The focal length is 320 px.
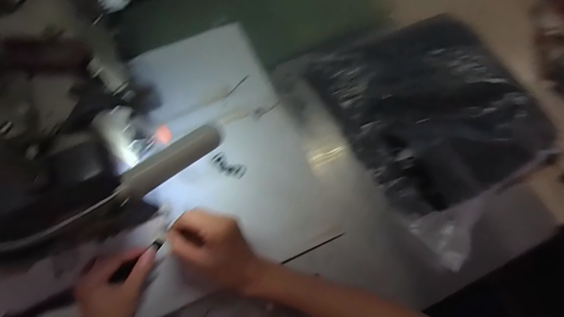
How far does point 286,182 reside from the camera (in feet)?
1.50

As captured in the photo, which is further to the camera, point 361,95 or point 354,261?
point 361,95

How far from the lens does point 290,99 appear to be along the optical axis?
504mm

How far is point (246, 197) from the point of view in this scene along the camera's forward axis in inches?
17.58

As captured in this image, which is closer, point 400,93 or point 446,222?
point 446,222

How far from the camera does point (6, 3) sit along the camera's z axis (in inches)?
10.37

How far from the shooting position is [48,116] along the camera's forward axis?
0.762 feet

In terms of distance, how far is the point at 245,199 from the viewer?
44.5 cm

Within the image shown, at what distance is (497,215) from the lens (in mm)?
414

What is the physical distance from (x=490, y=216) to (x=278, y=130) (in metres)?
0.31

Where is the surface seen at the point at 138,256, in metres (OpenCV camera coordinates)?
(-0.159, 0.109, 0.354)

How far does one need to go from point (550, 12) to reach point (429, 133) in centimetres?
36.6

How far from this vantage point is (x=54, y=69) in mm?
250

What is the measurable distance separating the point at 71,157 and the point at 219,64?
0.34 meters

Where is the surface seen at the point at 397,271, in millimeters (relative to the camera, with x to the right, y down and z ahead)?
(148, 144, 407)

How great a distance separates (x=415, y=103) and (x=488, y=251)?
0.21 meters

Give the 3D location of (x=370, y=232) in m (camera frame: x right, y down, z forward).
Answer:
(0.118, 0.099, 0.426)

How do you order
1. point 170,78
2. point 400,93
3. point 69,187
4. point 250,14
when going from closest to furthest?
point 69,187, point 400,93, point 170,78, point 250,14

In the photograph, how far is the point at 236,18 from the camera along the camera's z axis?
551 mm

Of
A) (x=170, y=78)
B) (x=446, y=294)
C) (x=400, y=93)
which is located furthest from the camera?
(x=170, y=78)

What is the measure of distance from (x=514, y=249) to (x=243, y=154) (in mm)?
378

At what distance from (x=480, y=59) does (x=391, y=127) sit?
0.18m
